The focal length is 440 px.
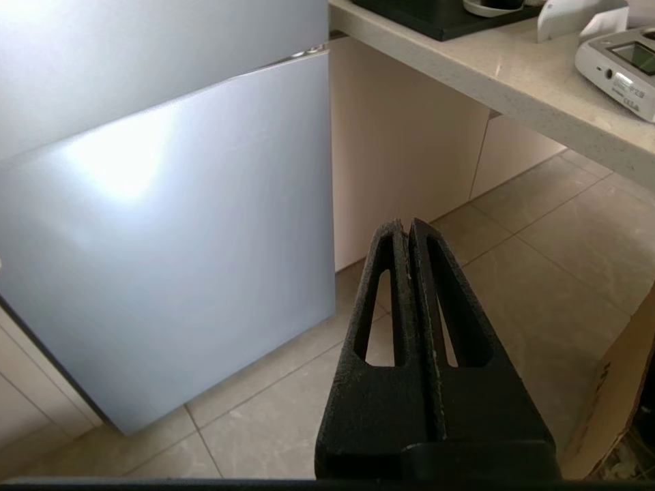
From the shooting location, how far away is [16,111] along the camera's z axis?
587 millimetres

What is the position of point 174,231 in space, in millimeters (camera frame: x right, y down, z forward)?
(-276, -26, 822)

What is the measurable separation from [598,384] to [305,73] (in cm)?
102.4

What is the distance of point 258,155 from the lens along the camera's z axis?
832 millimetres

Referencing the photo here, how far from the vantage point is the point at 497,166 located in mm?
1546

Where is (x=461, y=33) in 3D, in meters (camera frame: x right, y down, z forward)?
(0.212, -0.337, 0.677)

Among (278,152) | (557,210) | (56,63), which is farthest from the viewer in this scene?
(557,210)

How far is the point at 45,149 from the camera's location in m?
0.63

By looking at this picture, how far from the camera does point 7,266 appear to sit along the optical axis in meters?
0.69

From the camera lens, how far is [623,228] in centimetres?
158.4

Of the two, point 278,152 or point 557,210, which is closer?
point 278,152

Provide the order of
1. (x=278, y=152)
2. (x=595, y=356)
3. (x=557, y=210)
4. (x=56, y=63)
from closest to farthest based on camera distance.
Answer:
(x=56, y=63), (x=278, y=152), (x=595, y=356), (x=557, y=210)

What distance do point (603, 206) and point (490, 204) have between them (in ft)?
1.54

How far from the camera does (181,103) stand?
0.69 metres

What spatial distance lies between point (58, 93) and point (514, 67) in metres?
0.61

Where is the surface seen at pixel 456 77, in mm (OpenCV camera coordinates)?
(186, -244, 620)

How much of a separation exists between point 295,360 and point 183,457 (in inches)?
14.10

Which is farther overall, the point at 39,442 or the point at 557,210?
the point at 557,210

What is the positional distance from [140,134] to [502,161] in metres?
1.26

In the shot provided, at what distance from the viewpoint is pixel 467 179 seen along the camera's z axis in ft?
4.85

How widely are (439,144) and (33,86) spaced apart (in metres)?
0.98

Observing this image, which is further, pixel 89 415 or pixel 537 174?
pixel 537 174

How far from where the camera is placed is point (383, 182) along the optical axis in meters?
1.23
